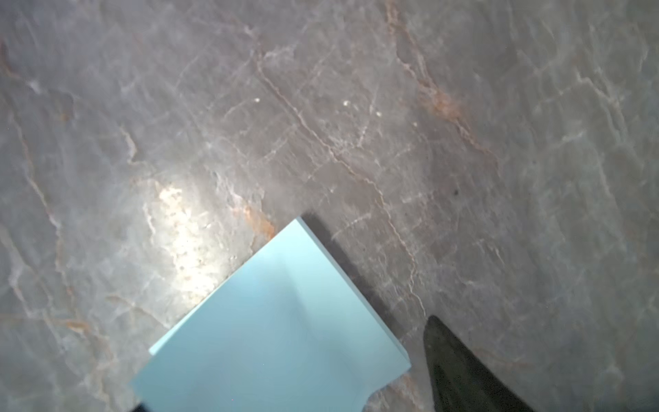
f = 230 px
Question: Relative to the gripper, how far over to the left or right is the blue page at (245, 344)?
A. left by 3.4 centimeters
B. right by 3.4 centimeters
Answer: A. left by 3.4 centimeters

